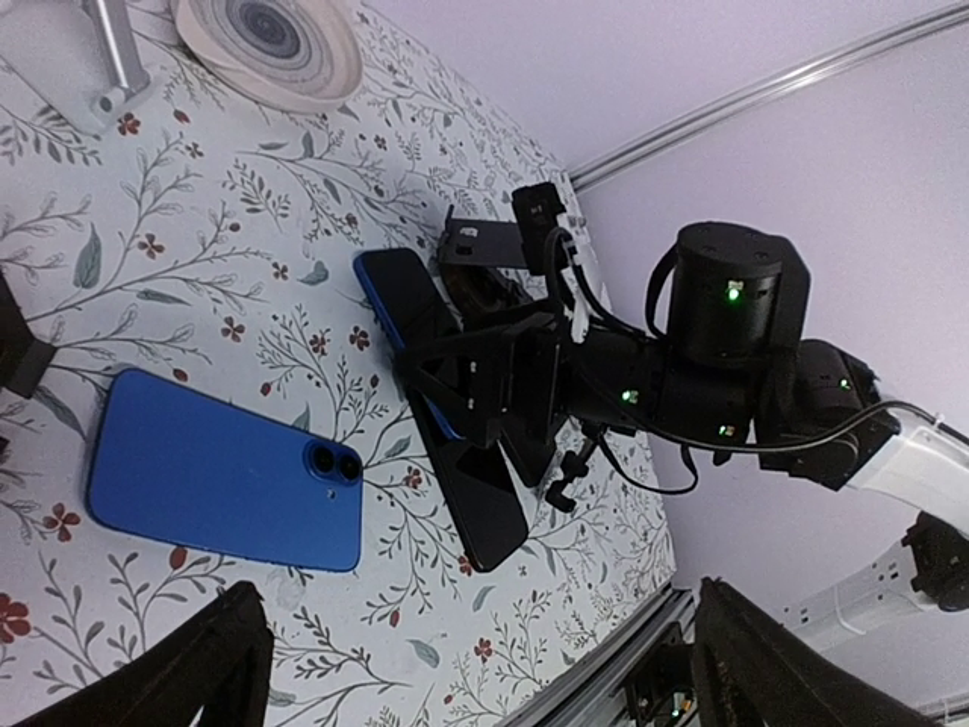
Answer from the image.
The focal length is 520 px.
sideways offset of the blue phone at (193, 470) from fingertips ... left 0.128 meters
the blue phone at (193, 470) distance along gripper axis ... 0.097 meters
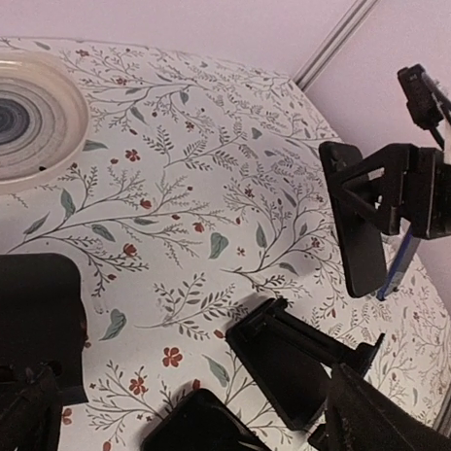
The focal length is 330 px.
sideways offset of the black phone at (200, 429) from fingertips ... right 0.005 meters
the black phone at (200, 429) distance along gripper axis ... 0.058 meters
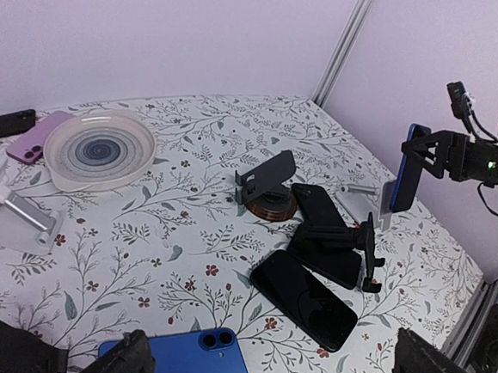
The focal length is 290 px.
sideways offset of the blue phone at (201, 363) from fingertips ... left 0.072 meters
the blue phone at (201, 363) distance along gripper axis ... 0.101 meters
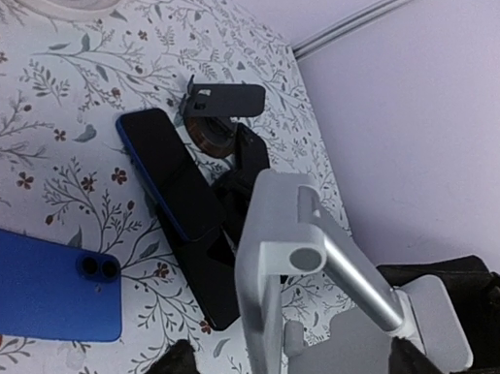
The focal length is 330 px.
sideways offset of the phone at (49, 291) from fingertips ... left 0.172 meters
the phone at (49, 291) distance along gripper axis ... 0.071 meters
